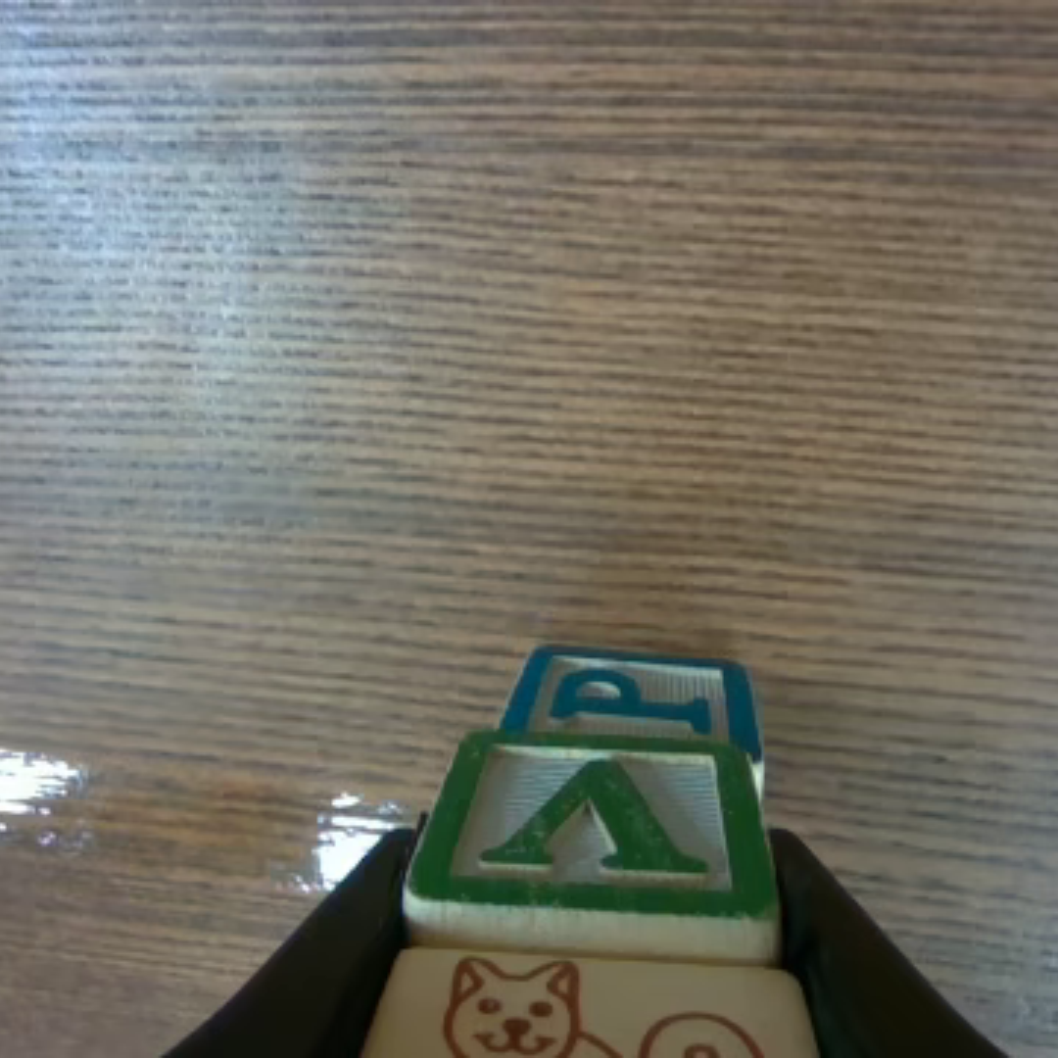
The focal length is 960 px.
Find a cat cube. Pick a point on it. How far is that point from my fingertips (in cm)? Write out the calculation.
Where the fingertips would meet: pixel (588, 876), depth ≈ 9.5 cm
Cat cube: pixel (595, 841), depth ≈ 8.4 cm
Forward = object depth - fingertip depth = 8.4 - 9.5 = -1.1 cm
Right of the fingertips ≈ 0.1 cm
Down from the fingertips ≈ -0.7 cm
Straight-line distance = √(forward² + right² + down²) = √((-1.1)² + 0.1² + (-0.7)²) = 1.3 cm
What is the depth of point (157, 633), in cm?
13.8
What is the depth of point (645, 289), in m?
0.12
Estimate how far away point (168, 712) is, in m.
0.14
